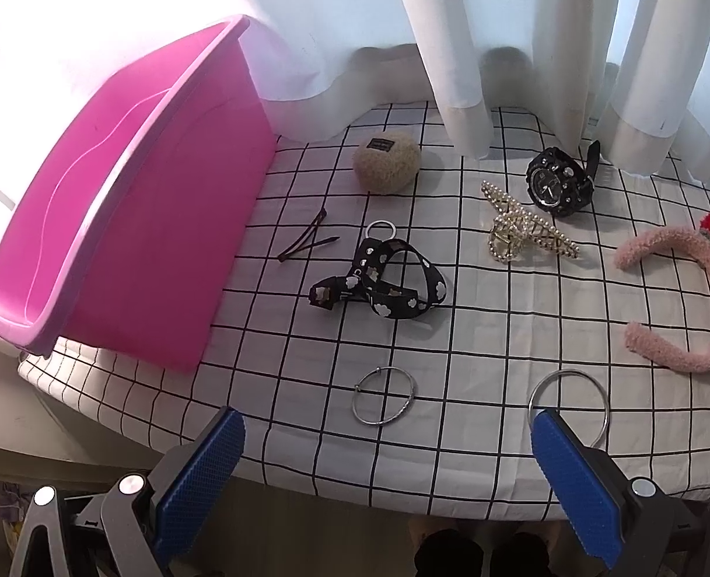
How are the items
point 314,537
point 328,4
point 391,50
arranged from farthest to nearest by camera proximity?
1. point 314,537
2. point 391,50
3. point 328,4

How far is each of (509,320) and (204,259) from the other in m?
0.27

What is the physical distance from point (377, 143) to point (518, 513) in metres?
0.35

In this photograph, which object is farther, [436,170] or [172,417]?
[436,170]

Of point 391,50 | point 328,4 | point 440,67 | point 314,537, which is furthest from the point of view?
point 314,537

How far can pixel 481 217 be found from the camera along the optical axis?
31.9 cm

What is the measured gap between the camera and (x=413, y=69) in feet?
1.23

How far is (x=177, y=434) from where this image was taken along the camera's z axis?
29.5cm

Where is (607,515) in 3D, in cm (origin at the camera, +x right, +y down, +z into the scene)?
(5.4, 5.0, 5.2)

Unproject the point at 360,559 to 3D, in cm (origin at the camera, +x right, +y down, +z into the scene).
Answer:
(-0.5, 74.3, 78.5)

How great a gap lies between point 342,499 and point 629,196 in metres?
0.41

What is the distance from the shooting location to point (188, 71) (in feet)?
0.73

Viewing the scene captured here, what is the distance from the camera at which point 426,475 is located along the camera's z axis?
0.781 ft

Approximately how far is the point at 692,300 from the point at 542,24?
12.10 inches

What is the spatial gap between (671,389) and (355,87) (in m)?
0.47

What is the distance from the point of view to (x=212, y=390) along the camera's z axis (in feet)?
1.01

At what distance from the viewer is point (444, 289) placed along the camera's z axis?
0.28 meters

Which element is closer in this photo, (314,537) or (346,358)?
(346,358)

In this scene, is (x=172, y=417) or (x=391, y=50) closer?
(x=172, y=417)

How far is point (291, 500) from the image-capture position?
89.8 centimetres

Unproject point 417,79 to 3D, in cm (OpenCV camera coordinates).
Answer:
(7.1, -26.0, 38.6)

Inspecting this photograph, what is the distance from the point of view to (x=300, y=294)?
329mm

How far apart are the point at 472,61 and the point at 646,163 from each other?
0.23 meters
